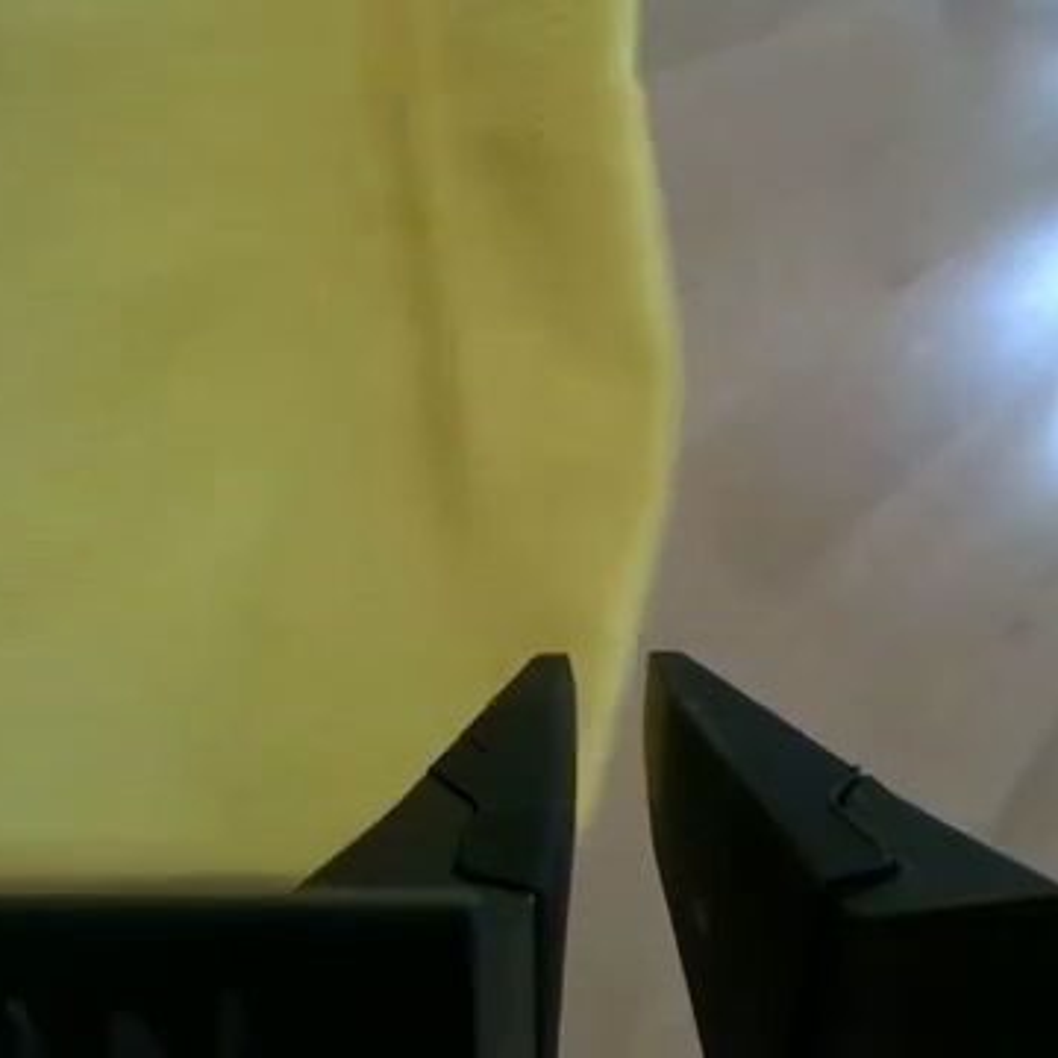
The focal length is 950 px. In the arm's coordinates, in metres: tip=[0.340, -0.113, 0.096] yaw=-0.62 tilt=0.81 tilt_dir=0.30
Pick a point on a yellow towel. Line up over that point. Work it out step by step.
Yellow towel: at (116, 365)
Spot straight below the gripper: (293, 745)
Error right in the picture ≈ -0.041 m
Error up in the picture ≈ 0.073 m
Picture right, in the arm's axes = (cos(yaw), sin(yaw)) = (cos(-0.62), sin(-0.62)) = (0.814, -0.581)
Picture up, in the arm's axes = (-sin(yaw), cos(yaw)) = (0.581, 0.814)
Move = error right × picture right + error up × picture up = -0.041 × (0.814, -0.581) + 0.073 × (0.581, 0.814) = (0.009, 0.083) m
Target = tip + move = (0.340, -0.113) + (0.009, 0.083) = (0.349, -0.030) m
Length of the move = √(0.009² + 0.083²) = 0.083 m
Lined up before moving (within 0.02 m)? 0.083 ≥ 0.02, so no
